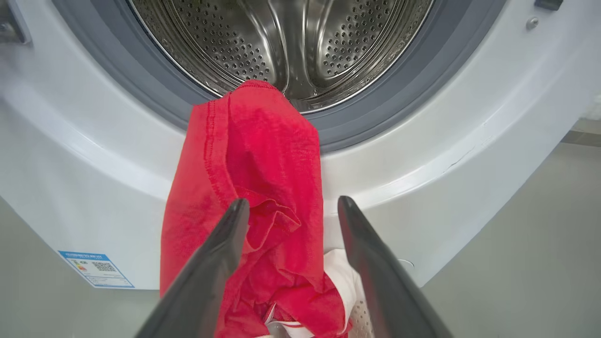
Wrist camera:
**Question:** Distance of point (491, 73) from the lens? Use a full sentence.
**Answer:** The camera depth at point (491, 73) is 17.6 cm.

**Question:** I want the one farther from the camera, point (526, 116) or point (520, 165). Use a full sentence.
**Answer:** Checking point (526, 116) against point (520, 165), the farther from the camera turns out to be point (520, 165).

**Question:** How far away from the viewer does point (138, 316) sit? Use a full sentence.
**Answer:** From the lens, point (138, 316) is about 34.3 cm away.

